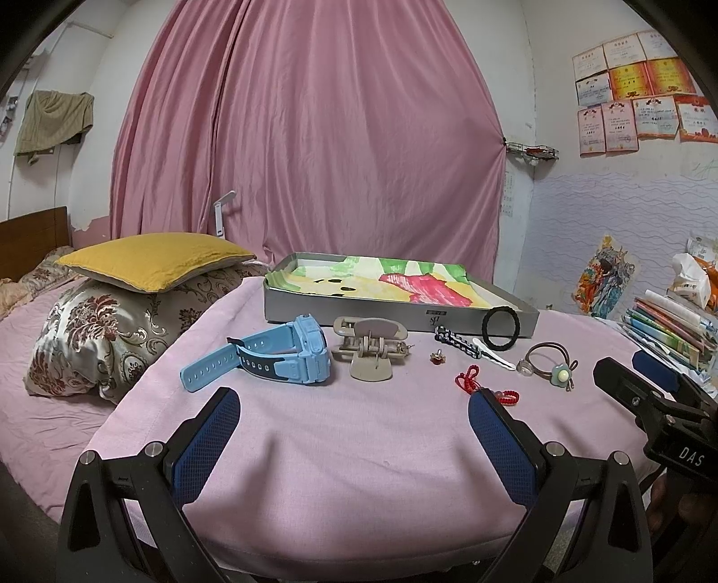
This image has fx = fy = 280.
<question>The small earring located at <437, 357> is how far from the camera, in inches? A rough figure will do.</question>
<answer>10in</answer>
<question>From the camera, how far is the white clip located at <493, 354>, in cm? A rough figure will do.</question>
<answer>26cm</answer>
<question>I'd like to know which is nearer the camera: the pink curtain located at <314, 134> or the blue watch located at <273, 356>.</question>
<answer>the blue watch</answer>
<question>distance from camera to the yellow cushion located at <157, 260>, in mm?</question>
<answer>464mm</answer>
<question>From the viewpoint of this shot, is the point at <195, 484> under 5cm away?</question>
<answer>nope</answer>
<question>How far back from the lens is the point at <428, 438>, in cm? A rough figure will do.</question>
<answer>15cm</answer>
